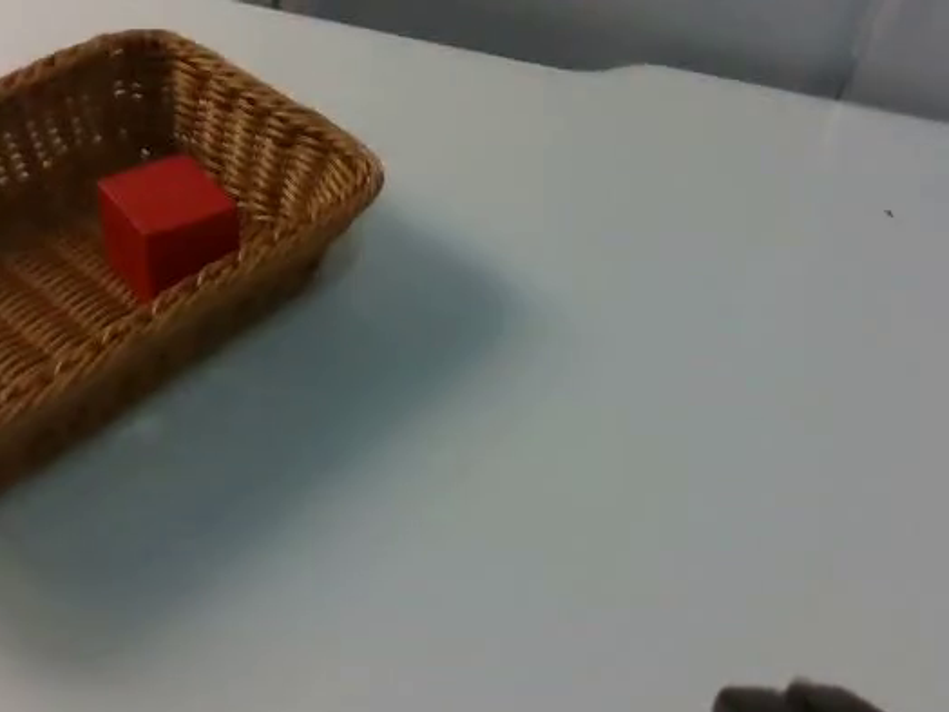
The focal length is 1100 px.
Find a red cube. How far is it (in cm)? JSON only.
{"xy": [165, 221], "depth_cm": 50.9}
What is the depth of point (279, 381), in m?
0.525
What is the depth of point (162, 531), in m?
0.461
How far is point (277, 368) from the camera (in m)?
0.530
